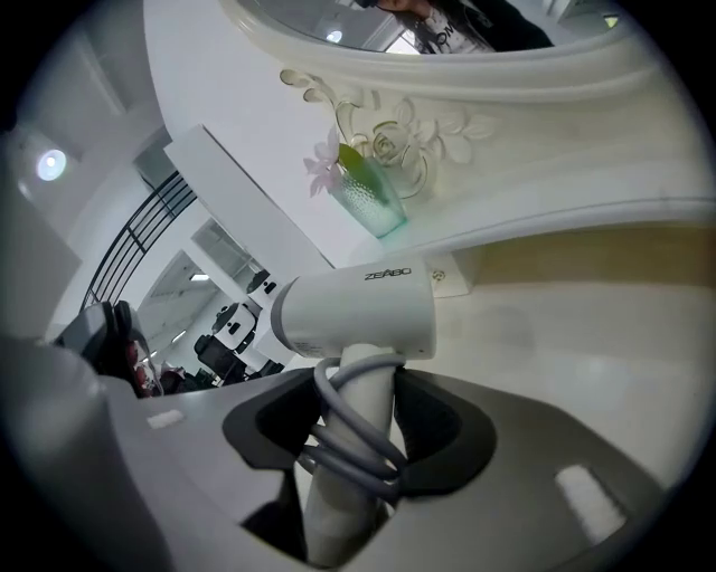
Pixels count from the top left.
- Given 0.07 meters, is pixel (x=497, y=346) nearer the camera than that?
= No.
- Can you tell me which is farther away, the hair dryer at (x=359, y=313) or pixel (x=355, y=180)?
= pixel (x=355, y=180)
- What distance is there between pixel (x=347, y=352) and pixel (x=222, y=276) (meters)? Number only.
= 3.02
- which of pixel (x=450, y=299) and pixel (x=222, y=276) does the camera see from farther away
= pixel (x=222, y=276)
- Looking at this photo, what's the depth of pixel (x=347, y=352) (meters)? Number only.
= 0.09
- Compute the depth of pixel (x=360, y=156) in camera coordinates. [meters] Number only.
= 0.17
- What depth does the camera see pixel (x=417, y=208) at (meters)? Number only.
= 0.23
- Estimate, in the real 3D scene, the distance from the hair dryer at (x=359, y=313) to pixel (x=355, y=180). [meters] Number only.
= 0.18
